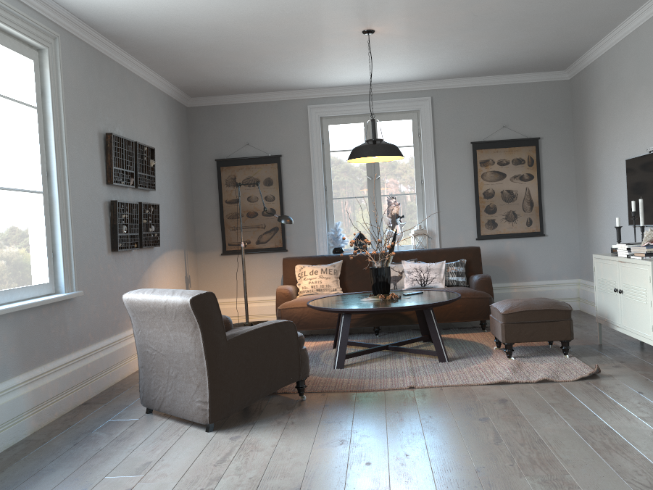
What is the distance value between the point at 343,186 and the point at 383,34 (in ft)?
7.83

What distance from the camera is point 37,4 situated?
4.24m

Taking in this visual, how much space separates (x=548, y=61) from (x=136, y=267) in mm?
4701

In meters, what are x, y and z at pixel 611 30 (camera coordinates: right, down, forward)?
(2.58, -1.94, 5.74)

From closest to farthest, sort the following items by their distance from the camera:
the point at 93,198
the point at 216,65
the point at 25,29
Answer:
the point at 25,29
the point at 93,198
the point at 216,65

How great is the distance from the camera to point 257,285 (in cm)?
764

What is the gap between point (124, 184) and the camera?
545 cm

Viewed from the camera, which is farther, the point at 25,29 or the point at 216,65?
the point at 216,65

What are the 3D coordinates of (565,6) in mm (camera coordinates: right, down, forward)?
(1887, -1879, 5017)

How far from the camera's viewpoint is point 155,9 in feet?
15.1

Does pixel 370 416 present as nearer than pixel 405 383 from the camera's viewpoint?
Yes

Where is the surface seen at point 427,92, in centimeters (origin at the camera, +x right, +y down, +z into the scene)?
(118, -177, 742)

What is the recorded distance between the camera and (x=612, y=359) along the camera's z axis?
4.74 meters

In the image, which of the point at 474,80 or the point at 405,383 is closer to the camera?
the point at 405,383

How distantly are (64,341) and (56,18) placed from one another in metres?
2.22

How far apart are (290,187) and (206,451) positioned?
4.60 m

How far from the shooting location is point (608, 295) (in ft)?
16.5

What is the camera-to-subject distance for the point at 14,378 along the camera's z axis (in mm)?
3767

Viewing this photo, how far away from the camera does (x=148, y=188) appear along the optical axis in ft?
19.8

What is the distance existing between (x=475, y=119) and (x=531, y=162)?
0.81 metres

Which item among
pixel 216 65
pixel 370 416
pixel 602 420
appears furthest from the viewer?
pixel 216 65

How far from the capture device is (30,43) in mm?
4244

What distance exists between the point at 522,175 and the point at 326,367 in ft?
11.9
